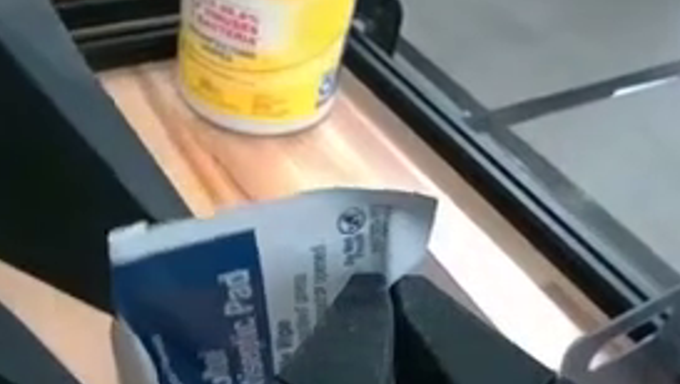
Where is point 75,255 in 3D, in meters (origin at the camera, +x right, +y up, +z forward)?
(-0.039, -0.009, 0.118)

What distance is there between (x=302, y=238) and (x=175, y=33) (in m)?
0.492

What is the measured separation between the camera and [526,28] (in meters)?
2.598

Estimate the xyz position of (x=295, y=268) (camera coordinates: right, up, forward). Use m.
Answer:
(-0.006, -0.009, 0.102)

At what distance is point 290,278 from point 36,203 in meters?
0.043

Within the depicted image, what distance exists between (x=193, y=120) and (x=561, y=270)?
0.808 ft

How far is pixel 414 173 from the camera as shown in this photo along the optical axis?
525mm

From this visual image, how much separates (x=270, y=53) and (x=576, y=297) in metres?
0.227

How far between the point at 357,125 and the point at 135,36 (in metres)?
0.165

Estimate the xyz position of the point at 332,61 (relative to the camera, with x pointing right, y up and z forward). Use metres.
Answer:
(-0.005, 0.082, 0.510)

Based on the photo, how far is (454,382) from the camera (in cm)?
7.7

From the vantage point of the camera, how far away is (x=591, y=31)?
2.659 metres

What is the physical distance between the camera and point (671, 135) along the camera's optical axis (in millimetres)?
2280

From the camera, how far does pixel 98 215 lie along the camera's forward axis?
0.113 m

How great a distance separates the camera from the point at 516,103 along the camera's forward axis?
2262 millimetres

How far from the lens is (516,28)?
258.8 centimetres

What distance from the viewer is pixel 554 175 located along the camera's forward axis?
2.037m

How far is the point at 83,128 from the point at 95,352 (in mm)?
289
